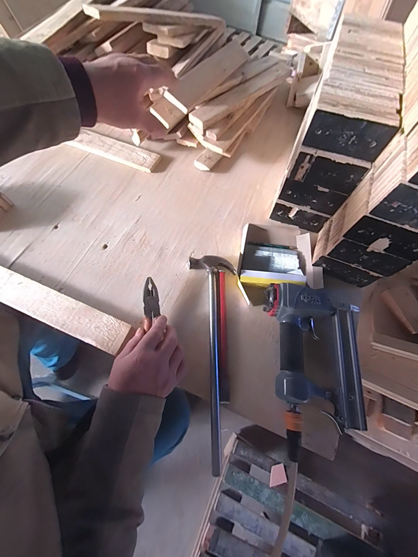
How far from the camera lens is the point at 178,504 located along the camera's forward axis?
818 mm

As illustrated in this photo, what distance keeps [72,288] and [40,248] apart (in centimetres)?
12.9

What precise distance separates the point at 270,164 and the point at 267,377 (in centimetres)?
53.8

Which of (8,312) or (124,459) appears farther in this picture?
(8,312)

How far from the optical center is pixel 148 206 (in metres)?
0.56

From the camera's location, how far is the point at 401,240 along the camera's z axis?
354mm

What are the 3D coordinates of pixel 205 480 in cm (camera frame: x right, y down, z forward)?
(-1.3, 71.6, 82.3)

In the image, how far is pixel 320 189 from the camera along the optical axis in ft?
1.47

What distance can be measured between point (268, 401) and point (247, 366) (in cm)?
6.5

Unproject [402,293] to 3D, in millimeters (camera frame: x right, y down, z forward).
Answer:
(642, 50, 772)

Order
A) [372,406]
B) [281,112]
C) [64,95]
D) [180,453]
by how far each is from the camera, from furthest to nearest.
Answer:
[180,453] > [372,406] > [281,112] > [64,95]

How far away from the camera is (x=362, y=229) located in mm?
364

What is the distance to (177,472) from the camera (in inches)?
34.33

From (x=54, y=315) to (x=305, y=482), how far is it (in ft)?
2.98

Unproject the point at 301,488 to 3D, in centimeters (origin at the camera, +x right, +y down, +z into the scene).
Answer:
(29.6, 67.4, 74.7)

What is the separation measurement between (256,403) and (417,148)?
0.42 meters

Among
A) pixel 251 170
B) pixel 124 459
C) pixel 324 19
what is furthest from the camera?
pixel 324 19

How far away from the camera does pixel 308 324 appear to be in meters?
0.43

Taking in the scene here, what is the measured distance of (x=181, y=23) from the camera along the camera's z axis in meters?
0.57

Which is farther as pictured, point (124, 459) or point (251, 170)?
point (251, 170)

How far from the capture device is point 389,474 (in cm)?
81.6

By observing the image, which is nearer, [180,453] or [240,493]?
[240,493]

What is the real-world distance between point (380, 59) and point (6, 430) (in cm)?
78.2
